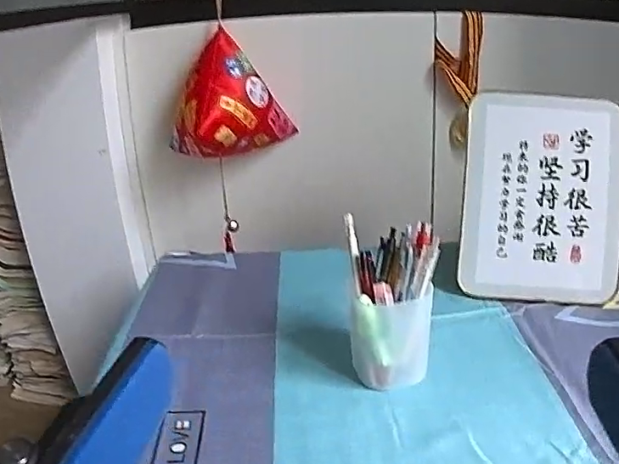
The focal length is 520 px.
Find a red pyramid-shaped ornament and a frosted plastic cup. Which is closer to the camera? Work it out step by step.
Red pyramid-shaped ornament: pixel (230, 110), depth: about 69.7 cm
Frosted plastic cup: pixel (391, 337), depth: about 42.6 cm
Comparison: 42.6 < 69.7
Closer: frosted plastic cup
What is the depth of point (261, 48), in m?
0.795
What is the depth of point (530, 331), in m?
0.525
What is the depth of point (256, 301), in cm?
58.3
